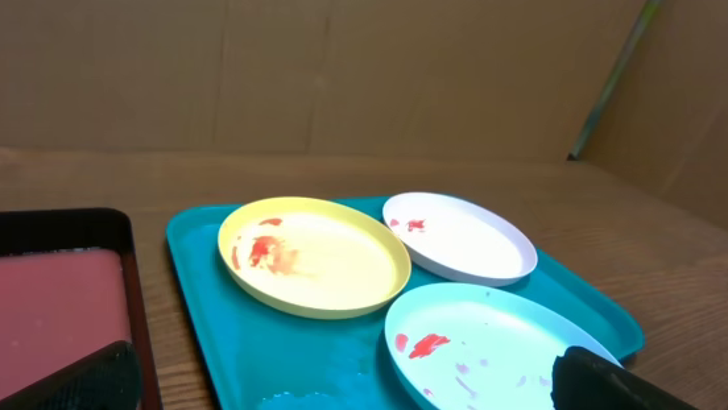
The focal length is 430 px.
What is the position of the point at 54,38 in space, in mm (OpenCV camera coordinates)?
(-344, -185, 463)

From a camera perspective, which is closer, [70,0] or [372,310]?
[372,310]

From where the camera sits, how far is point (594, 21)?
0.832 metres

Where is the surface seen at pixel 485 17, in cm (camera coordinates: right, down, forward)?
(20.1, -31.0, 71.9)

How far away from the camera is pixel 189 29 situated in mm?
523

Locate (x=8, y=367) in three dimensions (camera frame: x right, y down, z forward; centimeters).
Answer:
(-21.6, 9.8, 24.8)

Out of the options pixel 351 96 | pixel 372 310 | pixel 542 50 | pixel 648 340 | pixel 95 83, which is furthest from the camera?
pixel 542 50

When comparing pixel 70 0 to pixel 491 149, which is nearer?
pixel 70 0

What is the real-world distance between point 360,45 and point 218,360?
50.1cm

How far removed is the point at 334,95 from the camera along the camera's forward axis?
65.8 cm

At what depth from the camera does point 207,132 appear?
1.942 feet

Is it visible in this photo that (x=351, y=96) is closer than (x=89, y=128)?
No

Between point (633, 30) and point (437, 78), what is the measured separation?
0.459 m

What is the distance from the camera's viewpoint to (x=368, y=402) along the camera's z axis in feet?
0.956

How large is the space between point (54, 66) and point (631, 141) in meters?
0.979

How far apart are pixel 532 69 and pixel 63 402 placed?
884 mm

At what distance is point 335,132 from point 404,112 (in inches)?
5.06

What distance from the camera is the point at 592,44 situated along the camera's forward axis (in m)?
0.859

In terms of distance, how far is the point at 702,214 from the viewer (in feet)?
2.580

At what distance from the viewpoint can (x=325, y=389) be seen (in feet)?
0.957

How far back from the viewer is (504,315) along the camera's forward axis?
1.307 ft

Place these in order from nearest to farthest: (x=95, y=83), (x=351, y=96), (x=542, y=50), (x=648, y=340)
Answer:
(x=648, y=340) → (x=95, y=83) → (x=351, y=96) → (x=542, y=50)

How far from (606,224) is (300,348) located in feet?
1.927
